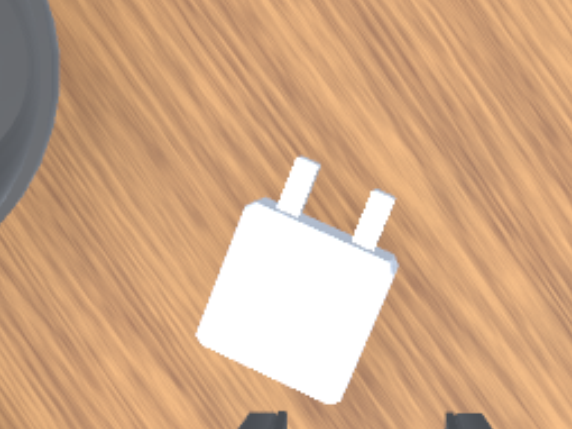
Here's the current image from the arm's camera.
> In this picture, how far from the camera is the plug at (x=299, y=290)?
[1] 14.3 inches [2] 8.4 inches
[2] 8.4 inches
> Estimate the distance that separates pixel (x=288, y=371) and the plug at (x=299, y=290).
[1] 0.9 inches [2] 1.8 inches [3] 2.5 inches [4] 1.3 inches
[1] 0.9 inches
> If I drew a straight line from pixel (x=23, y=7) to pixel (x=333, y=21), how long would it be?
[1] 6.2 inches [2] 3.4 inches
[2] 3.4 inches
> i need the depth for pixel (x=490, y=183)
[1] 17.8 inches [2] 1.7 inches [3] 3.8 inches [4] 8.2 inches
[4] 8.2 inches
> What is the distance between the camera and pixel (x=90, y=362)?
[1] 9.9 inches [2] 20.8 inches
[1] 9.9 inches
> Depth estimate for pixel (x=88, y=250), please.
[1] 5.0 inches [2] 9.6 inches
[2] 9.6 inches
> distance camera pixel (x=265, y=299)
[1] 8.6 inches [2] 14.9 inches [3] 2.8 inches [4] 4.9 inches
[1] 8.6 inches
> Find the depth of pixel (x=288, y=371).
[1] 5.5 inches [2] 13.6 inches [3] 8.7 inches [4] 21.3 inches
[3] 8.7 inches
